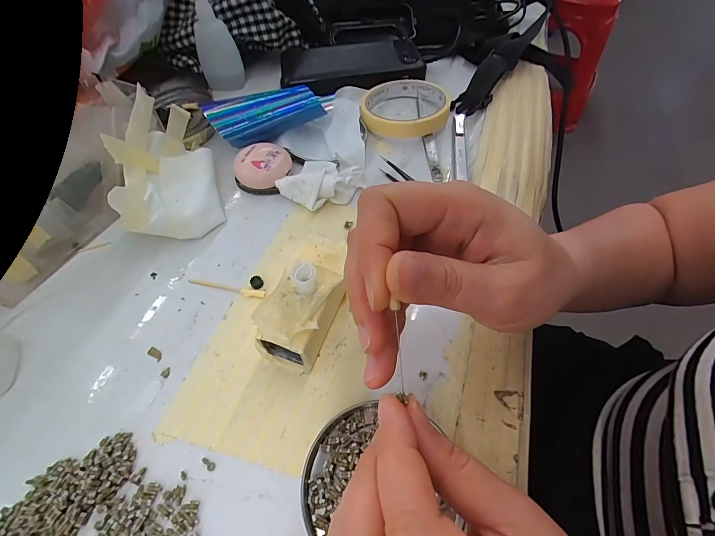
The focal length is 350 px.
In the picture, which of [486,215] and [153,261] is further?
[153,261]

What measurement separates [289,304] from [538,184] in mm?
238

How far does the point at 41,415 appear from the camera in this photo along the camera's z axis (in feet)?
0.68

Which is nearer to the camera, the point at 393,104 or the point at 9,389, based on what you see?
the point at 9,389

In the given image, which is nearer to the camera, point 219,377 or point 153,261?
point 219,377

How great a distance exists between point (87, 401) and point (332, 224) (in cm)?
19.7

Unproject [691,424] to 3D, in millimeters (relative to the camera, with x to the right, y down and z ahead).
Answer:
(186, 87, 195)

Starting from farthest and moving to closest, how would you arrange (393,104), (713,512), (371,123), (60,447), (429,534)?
(393,104)
(371,123)
(60,447)
(713,512)
(429,534)

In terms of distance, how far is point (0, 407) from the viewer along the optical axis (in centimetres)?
20.9

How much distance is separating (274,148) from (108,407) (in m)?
0.22

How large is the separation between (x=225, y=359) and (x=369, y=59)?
352 mm

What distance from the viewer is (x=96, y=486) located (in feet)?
0.59

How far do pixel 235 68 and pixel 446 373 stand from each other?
0.39 metres

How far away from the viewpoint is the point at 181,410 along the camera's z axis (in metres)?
0.21

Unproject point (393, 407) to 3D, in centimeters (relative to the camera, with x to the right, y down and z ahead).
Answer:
(1.3, 5.2, 13.0)

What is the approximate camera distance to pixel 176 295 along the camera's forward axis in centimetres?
24.9

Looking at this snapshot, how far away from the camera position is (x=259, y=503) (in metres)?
0.18

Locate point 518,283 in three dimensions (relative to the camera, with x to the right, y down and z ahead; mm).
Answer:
(64, 6, 140)

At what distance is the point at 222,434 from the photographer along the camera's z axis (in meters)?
0.20

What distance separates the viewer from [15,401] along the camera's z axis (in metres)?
0.21

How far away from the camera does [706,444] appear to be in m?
0.18

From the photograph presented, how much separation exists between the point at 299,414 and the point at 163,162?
0.23 meters

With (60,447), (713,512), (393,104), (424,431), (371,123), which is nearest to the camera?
(424,431)
